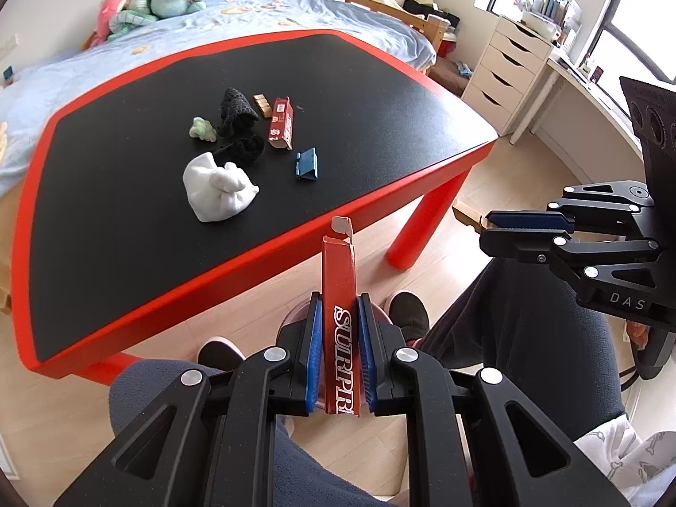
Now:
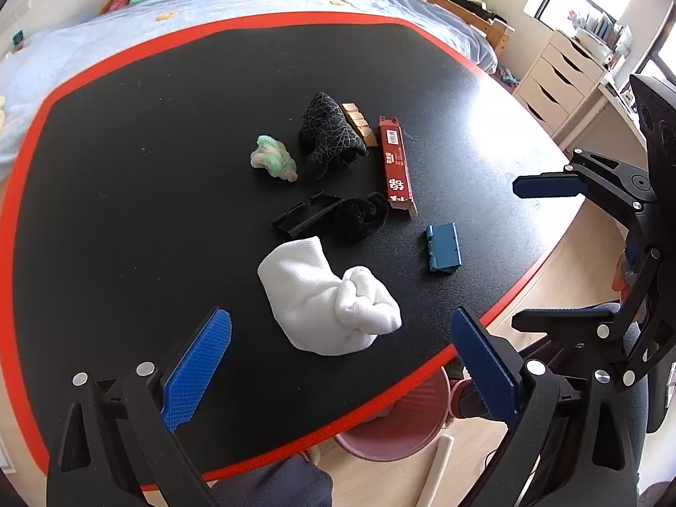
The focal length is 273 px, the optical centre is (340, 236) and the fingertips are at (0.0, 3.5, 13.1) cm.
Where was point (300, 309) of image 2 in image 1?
[198, 189]
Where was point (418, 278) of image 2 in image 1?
[291, 185]
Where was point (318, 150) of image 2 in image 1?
[225, 119]
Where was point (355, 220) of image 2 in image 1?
[241, 150]
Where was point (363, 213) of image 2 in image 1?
[245, 145]
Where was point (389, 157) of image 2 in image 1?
[274, 119]
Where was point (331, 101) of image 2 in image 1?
[236, 91]
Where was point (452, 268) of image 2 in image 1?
[310, 174]
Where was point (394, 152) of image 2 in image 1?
[279, 116]
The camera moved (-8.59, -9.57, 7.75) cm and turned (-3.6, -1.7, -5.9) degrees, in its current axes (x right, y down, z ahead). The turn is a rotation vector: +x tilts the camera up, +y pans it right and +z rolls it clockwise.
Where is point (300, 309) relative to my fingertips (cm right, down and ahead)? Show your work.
Match in image 1: (198, 189)
Lens distortion: too large to triangulate
Estimated depth ≈ 12.0 cm
Right of the camera = (x - centre x) · depth / focal length = (300 - 340) · 12.0 / 273 = -1.8 cm
Down from the camera = (y - centre y) · depth / focal length = (309 - 236) · 12.0 / 273 = 3.2 cm
From the fingertips = (right, down, depth) - fingertips = (-1.8, 3.2, 12.0) - (0.0, 3.5, 13.1) = (-1.8, -0.3, -1.1) cm
Is that point where the fingertips would close? yes
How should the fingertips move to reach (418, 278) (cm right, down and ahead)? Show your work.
Match in image 1: (291, 185)
Lens distortion: small
Without the rotation = (291, 185) rotated by (3.6, 1.7, 5.9) degrees = (305, 163)
Disparity in y = 163 - 278 = -115 px
Pixels from centre = 163 - 236 = -73 px
Depth = (focal length · move down - pixels from centre · move ahead) / disparity = (273 · (-9.57) - (-73) · 7.75) / (-115) = (-2612.61 - (-565.75)) / (-115) = -2046.86 / (-115) = 17.8 cm
Right of the camera ≈ 5.2 cm
Down from the camera ≈ 2.8 cm
From the fingertips = (right, down, depth) - fingertips = (5.2, 2.8, 17.8) - (0.0, 3.5, 13.1) = (5.2, -0.7, 4.7) cm
Is that point where the fingertips would close? no
